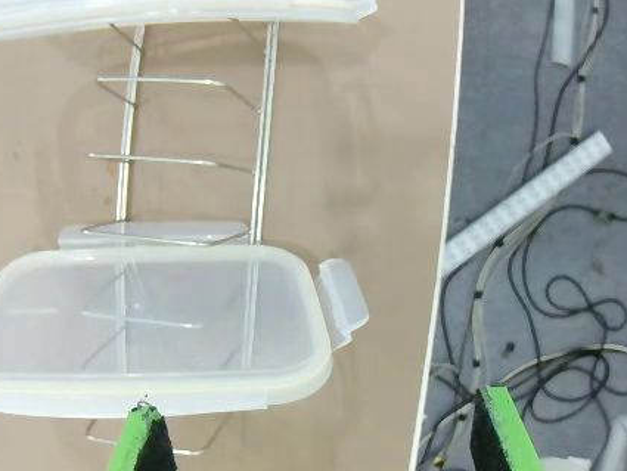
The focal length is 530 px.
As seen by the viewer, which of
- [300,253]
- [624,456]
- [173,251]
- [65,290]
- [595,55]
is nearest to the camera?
[65,290]

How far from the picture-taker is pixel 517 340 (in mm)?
1280

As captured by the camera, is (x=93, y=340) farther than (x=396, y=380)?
No

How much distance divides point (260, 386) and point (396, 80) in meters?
0.21

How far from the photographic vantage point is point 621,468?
128.2 cm

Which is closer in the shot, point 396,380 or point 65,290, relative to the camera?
point 65,290

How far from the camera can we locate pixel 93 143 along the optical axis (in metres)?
0.34

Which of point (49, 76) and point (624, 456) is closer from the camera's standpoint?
point (49, 76)

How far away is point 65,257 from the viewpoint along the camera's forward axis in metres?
0.30

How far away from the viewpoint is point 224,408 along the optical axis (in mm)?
211

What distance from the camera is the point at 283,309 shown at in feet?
0.89

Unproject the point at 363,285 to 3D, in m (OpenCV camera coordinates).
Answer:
(0.032, 0.032, 0.347)

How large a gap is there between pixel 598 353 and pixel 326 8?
1.36 metres

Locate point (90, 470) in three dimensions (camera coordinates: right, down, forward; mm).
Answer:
(-176, 178, 365)

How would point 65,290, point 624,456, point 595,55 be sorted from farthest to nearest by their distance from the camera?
point 624,456, point 595,55, point 65,290

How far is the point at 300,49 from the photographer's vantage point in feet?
1.09

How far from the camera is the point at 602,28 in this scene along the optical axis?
3.876 ft

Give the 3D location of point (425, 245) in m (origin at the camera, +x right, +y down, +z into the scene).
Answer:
(0.072, 0.006, 0.344)

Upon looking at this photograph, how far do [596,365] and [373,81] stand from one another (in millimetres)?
1258

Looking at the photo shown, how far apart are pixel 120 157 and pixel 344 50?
0.16m

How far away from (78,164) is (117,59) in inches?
2.96

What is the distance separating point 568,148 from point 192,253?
1.17 m

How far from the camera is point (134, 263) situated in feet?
1.02
